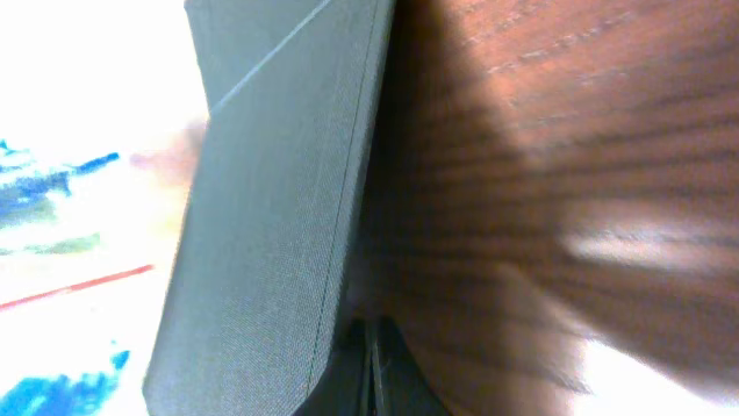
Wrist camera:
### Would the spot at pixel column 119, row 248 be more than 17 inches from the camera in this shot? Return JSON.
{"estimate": true}

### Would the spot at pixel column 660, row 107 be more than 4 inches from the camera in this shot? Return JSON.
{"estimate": false}

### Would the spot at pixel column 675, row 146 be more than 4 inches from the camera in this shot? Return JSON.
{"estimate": false}

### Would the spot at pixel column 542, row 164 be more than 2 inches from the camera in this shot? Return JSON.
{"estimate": true}

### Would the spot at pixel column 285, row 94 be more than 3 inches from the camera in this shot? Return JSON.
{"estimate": true}

